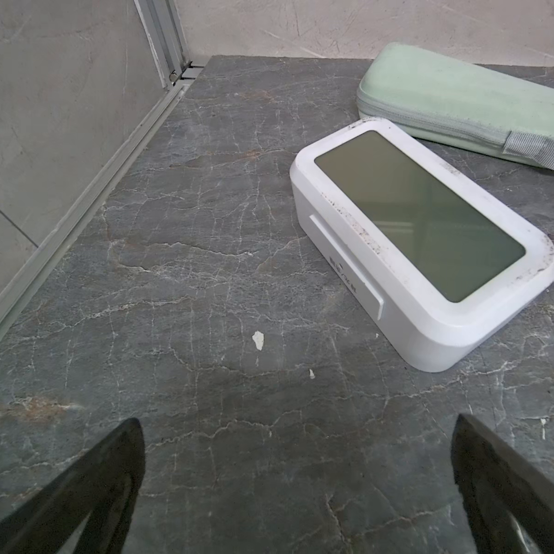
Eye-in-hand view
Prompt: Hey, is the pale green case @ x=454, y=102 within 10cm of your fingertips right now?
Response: No.

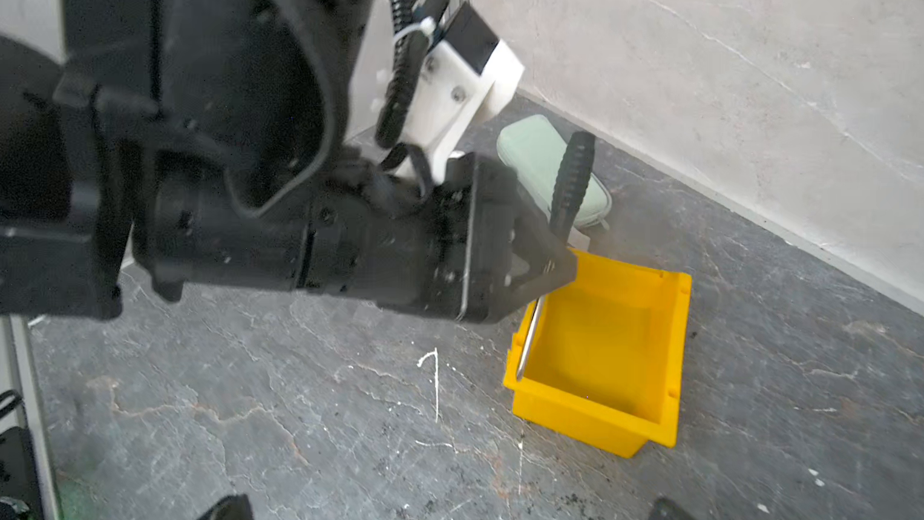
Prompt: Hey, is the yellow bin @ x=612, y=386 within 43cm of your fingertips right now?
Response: Yes.

